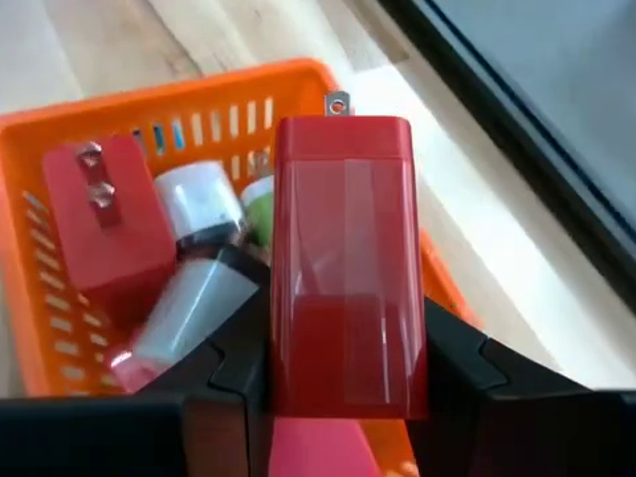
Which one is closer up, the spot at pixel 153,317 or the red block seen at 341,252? The nearer one is the red block seen at 341,252.
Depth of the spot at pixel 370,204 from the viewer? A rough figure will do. It's 8 cm away.
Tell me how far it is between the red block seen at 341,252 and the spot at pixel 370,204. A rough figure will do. 1 cm
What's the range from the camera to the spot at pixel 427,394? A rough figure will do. Maybe 8 cm.
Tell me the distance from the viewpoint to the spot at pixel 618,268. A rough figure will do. About 21 cm from the camera.
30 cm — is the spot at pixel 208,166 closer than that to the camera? Yes
